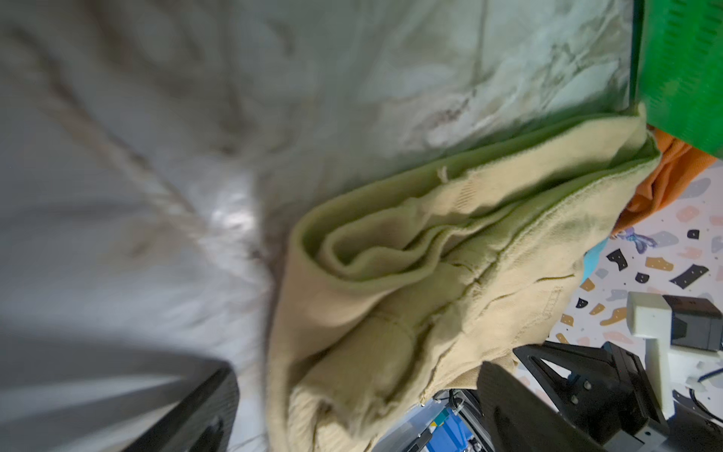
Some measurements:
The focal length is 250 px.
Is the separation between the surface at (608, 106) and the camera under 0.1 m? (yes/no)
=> no
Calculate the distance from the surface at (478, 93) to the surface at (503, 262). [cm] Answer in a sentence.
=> The real-world distance between the surface at (478, 93) and the surface at (503, 262) is approximately 7.0 cm.
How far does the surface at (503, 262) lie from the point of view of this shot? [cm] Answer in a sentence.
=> In this image, the depth of the surface at (503, 262) is roughly 11.7 cm.
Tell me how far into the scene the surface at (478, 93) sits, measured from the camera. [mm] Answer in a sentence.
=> Measured from the camera, the surface at (478, 93) is 89 mm away.
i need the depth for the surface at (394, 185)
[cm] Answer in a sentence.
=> Seen from the camera, the surface at (394, 185) lies at a depth of 8.4 cm.
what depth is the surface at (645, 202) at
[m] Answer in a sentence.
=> The z-distance from the camera to the surface at (645, 202) is 0.326 m.
